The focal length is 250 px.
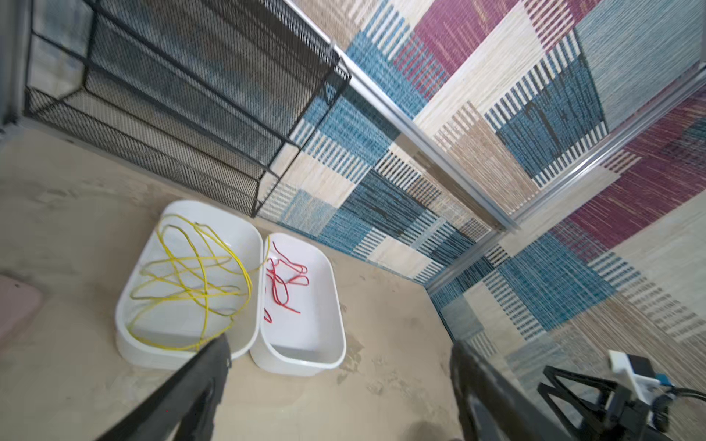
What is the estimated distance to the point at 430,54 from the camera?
500 mm

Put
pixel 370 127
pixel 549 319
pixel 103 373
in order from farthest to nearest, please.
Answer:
pixel 549 319
pixel 370 127
pixel 103 373

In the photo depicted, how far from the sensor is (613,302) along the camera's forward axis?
623 millimetres

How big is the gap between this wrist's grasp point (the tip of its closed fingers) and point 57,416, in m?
0.328

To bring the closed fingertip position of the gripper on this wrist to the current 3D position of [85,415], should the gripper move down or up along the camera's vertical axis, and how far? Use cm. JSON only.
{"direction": "down", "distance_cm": 13.8}

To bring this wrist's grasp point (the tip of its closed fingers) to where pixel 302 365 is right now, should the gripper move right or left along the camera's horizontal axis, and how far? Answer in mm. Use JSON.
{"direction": "left", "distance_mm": 52}

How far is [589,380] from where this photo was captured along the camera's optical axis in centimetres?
35.7

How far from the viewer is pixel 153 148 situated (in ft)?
1.591

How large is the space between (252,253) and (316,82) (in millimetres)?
322

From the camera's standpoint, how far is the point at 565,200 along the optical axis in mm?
776

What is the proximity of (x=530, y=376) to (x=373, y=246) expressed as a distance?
553 mm

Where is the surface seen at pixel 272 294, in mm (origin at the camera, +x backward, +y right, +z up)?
(-480, -129, -148)

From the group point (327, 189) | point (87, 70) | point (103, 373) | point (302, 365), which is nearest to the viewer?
point (103, 373)

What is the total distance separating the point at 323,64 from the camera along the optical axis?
43.5cm

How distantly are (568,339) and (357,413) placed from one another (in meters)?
0.628

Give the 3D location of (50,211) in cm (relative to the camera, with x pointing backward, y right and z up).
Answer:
(-34.2, -40.0, 0.2)

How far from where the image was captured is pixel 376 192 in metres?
0.699

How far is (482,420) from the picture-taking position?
0.081 m

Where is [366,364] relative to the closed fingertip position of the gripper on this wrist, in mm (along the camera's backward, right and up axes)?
(-429, 58, -249)

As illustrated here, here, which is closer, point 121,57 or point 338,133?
point 121,57

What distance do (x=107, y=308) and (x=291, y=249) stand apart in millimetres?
303

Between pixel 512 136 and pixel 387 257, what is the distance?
496 millimetres

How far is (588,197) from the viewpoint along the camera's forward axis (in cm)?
73.4

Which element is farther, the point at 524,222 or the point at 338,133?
the point at 524,222

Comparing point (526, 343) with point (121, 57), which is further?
point (526, 343)

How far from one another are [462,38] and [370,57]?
0.620 feet

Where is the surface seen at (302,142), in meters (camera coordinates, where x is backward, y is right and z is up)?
(-0.570, -0.085, 0.153)
